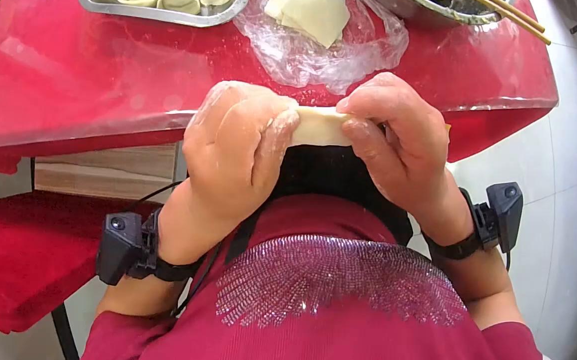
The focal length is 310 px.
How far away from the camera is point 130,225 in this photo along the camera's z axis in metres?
0.20

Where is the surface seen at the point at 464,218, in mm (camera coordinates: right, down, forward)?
(150, 36, 228)

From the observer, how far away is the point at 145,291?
241 mm

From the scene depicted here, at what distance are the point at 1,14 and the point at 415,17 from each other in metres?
0.62

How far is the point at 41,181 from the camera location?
548mm

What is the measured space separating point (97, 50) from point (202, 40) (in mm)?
132

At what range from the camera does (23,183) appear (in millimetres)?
793

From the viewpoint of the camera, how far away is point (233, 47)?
295mm

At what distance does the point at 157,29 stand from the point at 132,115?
102 mm

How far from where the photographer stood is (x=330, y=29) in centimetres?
28.7

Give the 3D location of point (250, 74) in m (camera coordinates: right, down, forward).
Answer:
(-0.037, -0.106, 0.295)

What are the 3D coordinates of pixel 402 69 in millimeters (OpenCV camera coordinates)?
(131, -118, 310)

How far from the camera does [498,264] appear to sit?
0.25 metres

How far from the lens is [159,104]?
29.0 cm

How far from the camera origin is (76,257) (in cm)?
25.4
